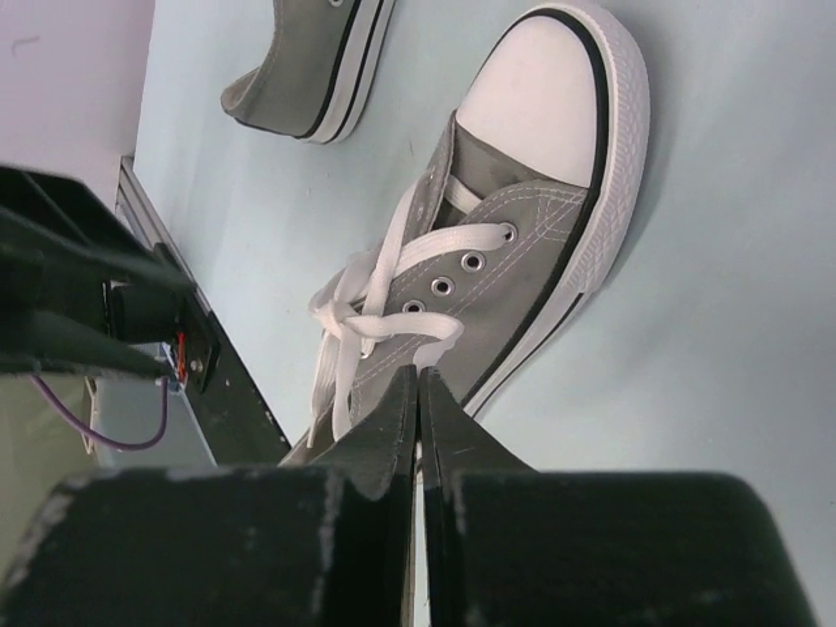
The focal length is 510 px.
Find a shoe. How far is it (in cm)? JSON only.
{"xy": [503, 238], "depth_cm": 19.5}
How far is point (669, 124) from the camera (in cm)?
19.2
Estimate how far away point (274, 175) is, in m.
0.412
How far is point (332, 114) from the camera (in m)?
0.311
